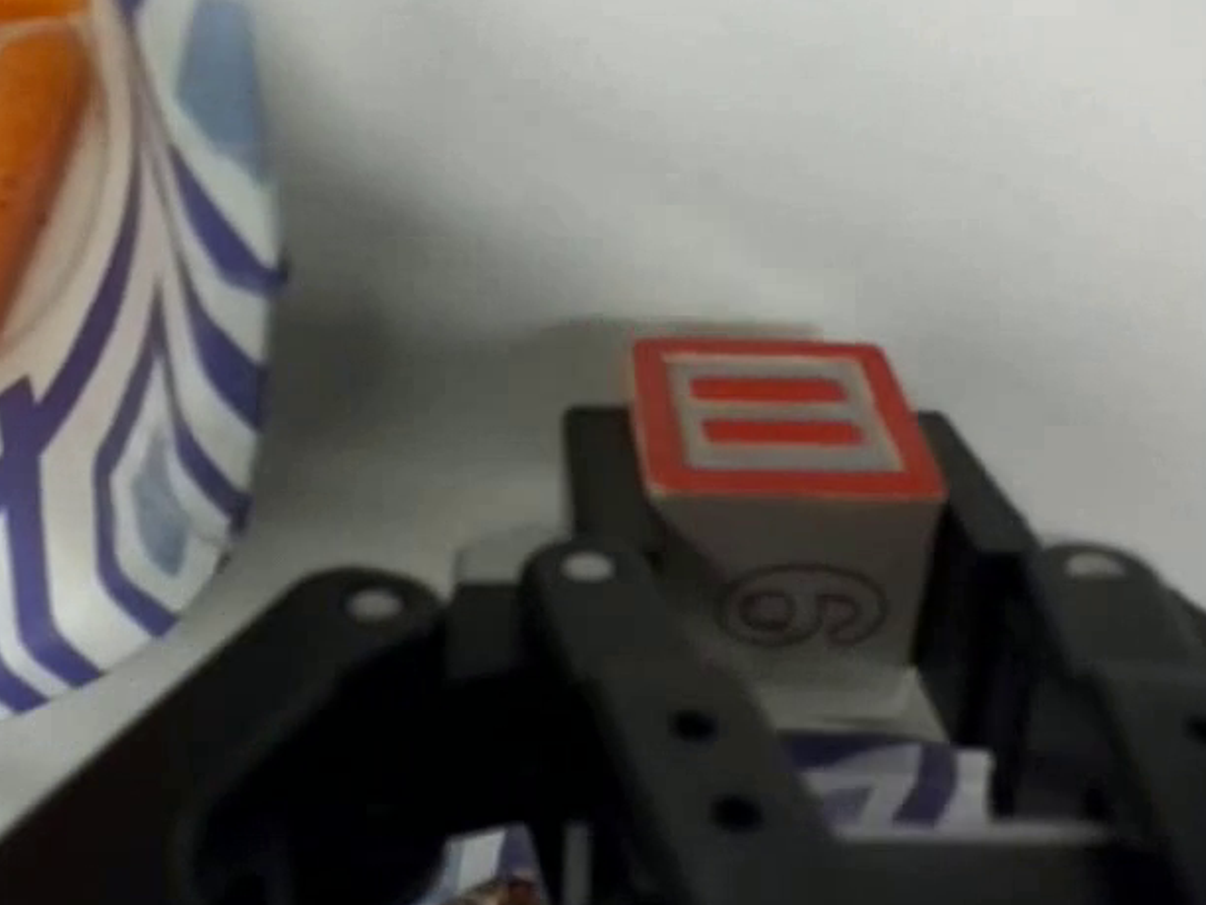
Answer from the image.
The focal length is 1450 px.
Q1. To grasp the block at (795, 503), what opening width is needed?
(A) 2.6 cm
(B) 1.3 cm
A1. (A) 2.6 cm

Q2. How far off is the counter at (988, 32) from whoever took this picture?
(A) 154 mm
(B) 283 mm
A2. (A) 154 mm

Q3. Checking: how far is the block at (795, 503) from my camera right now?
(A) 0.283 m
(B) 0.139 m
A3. (B) 0.139 m

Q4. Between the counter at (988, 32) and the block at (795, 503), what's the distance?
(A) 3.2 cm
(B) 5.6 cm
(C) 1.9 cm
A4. (B) 5.6 cm

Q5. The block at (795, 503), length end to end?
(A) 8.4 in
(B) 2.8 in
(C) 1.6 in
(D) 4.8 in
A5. (C) 1.6 in

